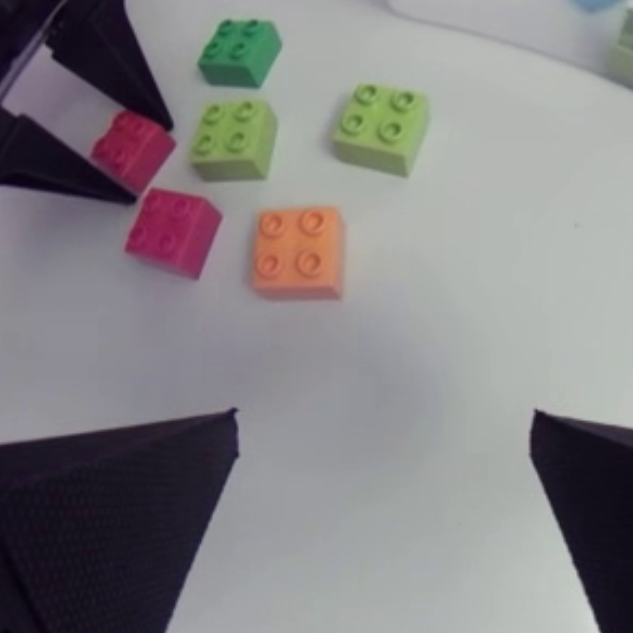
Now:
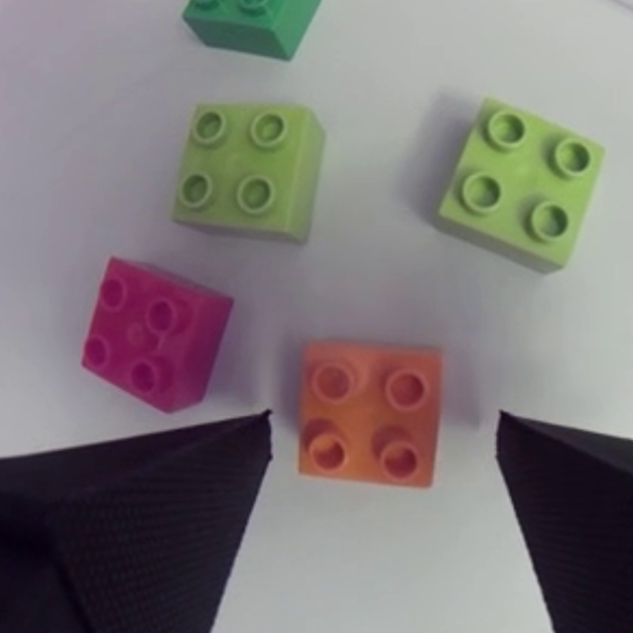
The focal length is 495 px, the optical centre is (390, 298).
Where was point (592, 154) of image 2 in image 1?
[416, 96]
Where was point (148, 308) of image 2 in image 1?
[171, 205]
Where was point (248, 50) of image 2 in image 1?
[234, 85]
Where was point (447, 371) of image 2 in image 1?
[348, 236]
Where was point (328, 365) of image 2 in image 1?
[271, 215]
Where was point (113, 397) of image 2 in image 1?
[139, 286]
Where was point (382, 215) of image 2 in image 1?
[309, 158]
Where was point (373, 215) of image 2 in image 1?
[305, 158]
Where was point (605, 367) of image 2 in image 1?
[453, 225]
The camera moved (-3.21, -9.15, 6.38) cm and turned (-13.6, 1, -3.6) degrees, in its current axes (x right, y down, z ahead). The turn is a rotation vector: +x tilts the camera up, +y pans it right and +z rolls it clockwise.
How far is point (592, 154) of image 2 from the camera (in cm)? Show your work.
Same point in image 1: (416, 96)
Lens distortion: too large to triangulate
Depth: about 10.1 cm
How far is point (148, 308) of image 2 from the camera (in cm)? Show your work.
Same point in image 1: (171, 205)
Lens distortion: too large to triangulate
Depth: about 11.1 cm
